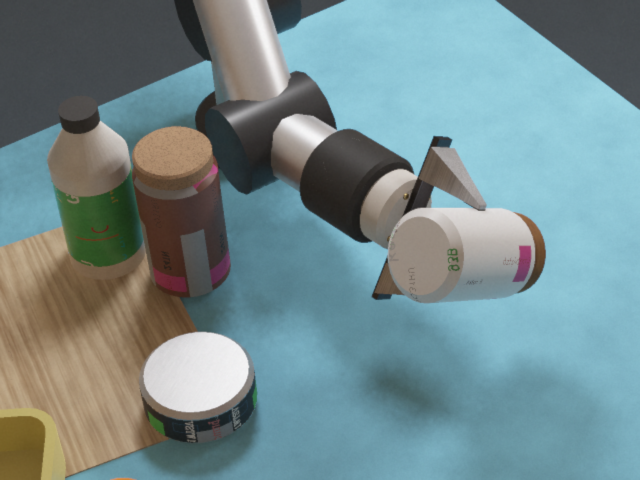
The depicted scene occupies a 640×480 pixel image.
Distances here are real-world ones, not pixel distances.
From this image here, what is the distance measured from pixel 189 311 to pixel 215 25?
8.89 inches

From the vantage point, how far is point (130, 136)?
1.396 m

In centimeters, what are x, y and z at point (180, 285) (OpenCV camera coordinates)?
(-11.0, 3.6, 122.8)

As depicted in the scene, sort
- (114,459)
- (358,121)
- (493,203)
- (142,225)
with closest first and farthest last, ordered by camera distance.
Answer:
(114,459)
(142,225)
(493,203)
(358,121)

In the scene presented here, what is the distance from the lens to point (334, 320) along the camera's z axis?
122.1 cm

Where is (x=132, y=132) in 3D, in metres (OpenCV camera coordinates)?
(-0.168, -0.097, 1.400)

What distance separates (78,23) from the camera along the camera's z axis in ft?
8.853

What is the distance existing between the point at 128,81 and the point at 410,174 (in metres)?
1.498

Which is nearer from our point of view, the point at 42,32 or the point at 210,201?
the point at 210,201

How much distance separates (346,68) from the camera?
145.0 cm

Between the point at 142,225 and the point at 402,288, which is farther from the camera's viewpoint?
the point at 142,225

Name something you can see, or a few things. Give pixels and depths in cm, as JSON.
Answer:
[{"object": "jar", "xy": [465, 254], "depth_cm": 104.9}, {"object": "can", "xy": [198, 387], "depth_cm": 113.0}]

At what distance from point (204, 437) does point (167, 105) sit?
0.402 m

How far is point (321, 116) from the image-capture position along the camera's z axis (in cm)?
120.9

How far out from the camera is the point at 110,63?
261.1 cm

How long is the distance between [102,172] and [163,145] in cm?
5.4

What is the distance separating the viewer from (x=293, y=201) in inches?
52.06

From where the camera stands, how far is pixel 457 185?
1102 mm
